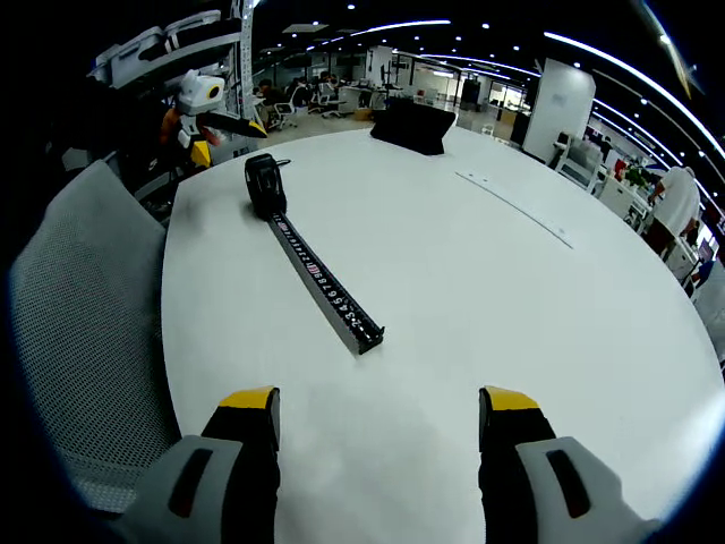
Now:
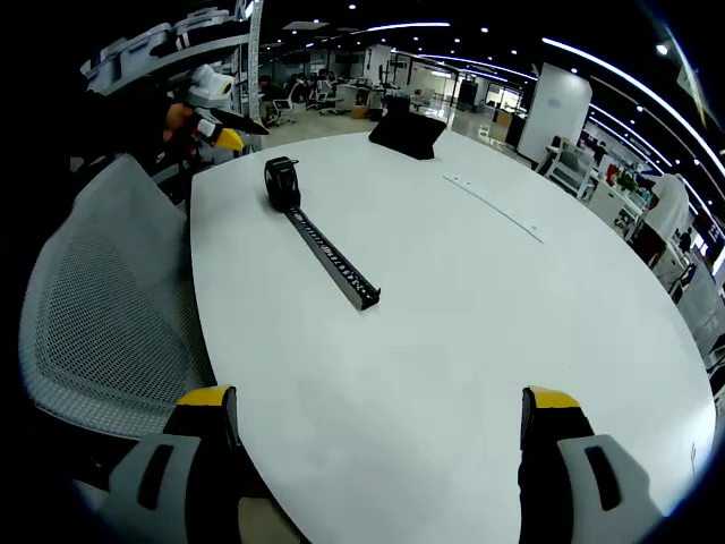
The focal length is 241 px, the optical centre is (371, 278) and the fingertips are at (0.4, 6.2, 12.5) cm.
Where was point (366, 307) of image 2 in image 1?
[365, 350]
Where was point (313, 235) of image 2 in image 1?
[298, 249]
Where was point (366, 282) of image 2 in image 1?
[365, 316]
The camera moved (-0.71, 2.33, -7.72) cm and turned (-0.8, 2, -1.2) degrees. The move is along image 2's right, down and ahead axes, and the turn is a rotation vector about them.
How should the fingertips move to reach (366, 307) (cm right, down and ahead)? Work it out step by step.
In image 1: (365, 350)
Lens distortion: small
Corrected for the turn = (365, 350) rotated by (0.8, -2, 1.2) degrees = (355, 346)
Shift in y = 346 - 307 = 39 px
Pixels from centre = 346 - 278 = 68 px
Depth = (focal length · move down - pixels from centre · move ahead) / shift = (241 · 2.33 - 68 · (-7.72)) / 39 = (561.53 - (-524.96)) / 39 = 1086.49 / 39 = 27.9 cm
Right of the camera = (x - centre x) · depth / focal length = (366 - 371) · 27.9 / 241 = -0.6 cm
Down from the camera = (y - centre y) · depth / focal length = (307 - 278) · 27.9 / 241 = 3.4 cm
Offset = (right, down, depth) - fingertips = (-0.6, 3.4, 27.9) - (0.4, 6.2, 12.5) = (-1.0, -2.8, 15.4) cm
Is that point where the fingertips would close? no
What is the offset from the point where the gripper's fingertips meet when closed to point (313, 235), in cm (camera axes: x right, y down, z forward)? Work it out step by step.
In image 1: (298, 249)
Lens distortion: small
Corrected for the turn = (298, 249) rotated by (0.8, -2, 1.2) degrees = (289, 244)
Shift in x = 289 - 313 = -24 px
Pixels from centre = 289 - 371 = -82 px
Depth = (focal length · move right - pixels from centre · move ahead) / shift = (241 · (-0.71) - (-82) · (-7.72)) / (-24) = (-171.11 - 633.04) / (-24) = -804.15 / (-24) = 33.5 cm
Right of the camera ≈ -8.4 cm
Down from the camera ≈ -6.2 cm
Offset = (right, down, depth) - fingertips = (-8.4, -6.2, 33.5) - (0.4, 6.2, 12.5) = (-8.8, -12.4, 21.0) cm
Is that point where the fingertips would close? no
